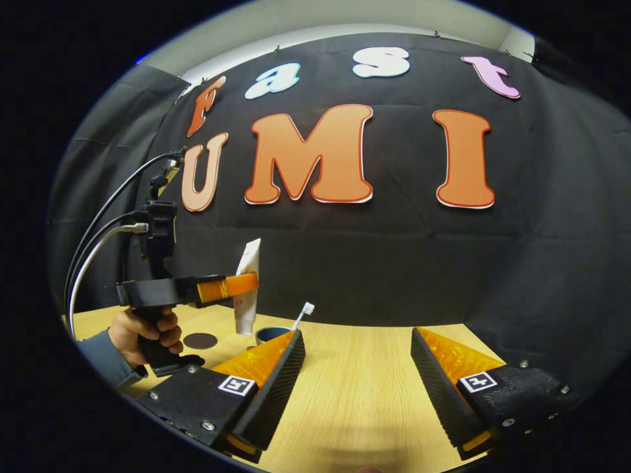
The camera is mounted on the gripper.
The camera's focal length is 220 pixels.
If I'm looking through this camera, how far away is the light wooden table located at (358, 401) (centimeters)?
roughly 23.7 cm

Based on this photo, what's the distance between the spot at (447, 125) and the spot at (228, 110) (centimeters)?
roughly 78.4 cm

Of the dark round coaster located at (200, 340) and the spot at (287, 99), which has the smaller depth?
the dark round coaster located at (200, 340)

